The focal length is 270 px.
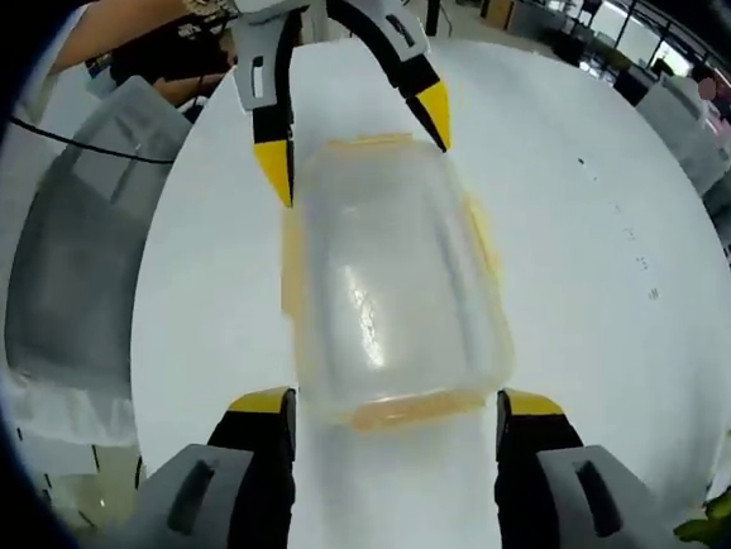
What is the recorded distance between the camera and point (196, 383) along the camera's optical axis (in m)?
0.185

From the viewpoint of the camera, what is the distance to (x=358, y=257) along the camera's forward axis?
213 millimetres

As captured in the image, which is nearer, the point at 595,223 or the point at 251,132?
the point at 595,223

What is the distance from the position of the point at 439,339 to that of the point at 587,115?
554mm

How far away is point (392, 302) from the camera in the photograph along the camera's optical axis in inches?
7.73

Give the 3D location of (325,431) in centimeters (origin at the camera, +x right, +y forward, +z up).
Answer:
(-3.1, 16.9, -11.4)

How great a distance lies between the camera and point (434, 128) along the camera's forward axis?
0.152m

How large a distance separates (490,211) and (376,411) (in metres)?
0.203

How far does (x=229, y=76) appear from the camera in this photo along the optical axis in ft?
1.394

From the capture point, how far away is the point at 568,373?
16.8cm

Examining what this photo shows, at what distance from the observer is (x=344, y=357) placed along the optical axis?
0.605ft

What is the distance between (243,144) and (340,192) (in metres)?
0.180

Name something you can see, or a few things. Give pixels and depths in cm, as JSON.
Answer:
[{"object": "container", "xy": [386, 291], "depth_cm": 20.0}]

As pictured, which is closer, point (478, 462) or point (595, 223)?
point (478, 462)

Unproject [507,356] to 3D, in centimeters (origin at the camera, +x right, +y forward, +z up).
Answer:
(10.9, 18.0, -6.4)

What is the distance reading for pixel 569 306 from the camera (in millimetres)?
191

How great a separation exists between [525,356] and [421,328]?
9.1 cm

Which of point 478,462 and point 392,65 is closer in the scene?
point 392,65
